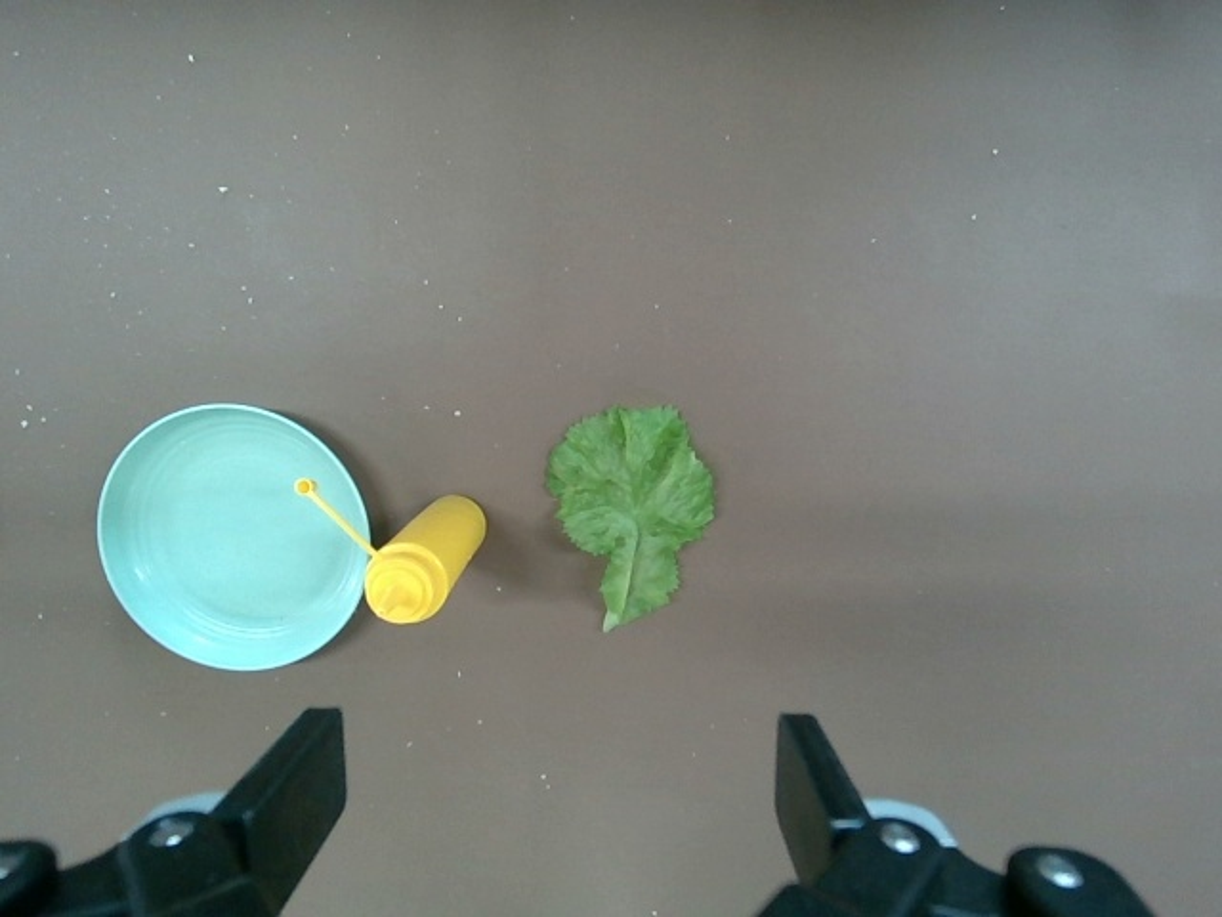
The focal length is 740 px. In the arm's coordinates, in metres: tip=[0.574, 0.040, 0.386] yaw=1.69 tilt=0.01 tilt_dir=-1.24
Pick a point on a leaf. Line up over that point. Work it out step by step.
Leaf: pixel (631, 482)
Going straight down, the gripper lands at: (602, 482)
Error right in the picture ≈ 0.020 m
Error up in the picture ≈ 0.000 m
Picture right, in the arm's axes = (cos(yaw), sin(yaw)) = (cos(1.69), sin(1.69)) = (-0.119, 0.993)
Picture up, in the arm's axes = (-sin(yaw), cos(yaw)) = (-0.993, -0.119)
Move = error right × picture right + error up × picture up = 0.020 × (-0.119, 0.993) + 0.000 × (-0.993, -0.119) = (-0.002, 0.020) m
New position = tip + move = (0.574, 0.040) + (-0.002, 0.020) = (0.572, 0.060) m
Distance to move = √((-0.002)² + 0.020²) = 0.02010 m
Lined up to begin with (within 0.02 m)? 0.02010 ≥ 0.02, so no
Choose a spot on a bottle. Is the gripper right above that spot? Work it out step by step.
Bottle: pixel (413, 572)
Going straight down, the gripper lands at: (602, 482)
Error right in the picture ≈ -0.102 m
Error up in the picture ≈ -0.028 m
Picture right, in the arm's axes = (cos(yaw), sin(yaw)) = (cos(1.69), sin(1.69)) = (-0.119, 0.993)
Picture up, in the arm's axes = (-sin(yaw), cos(yaw)) = (-0.993, -0.119)
Move = error right × picture right + error up × picture up = -0.102 × (-0.119, 0.993) + (-0.028) × (-0.993, -0.119) = (0.040, -0.098) m
New position = tip + move = (0.574, 0.040) + (0.040, -0.098) = (0.614, -0.058) m
Distance to move = √(0.040² + (-0.098)²) = 0.106 m
Lined up (within 0.02 m)? 0.106 ≥ 0.02, so no
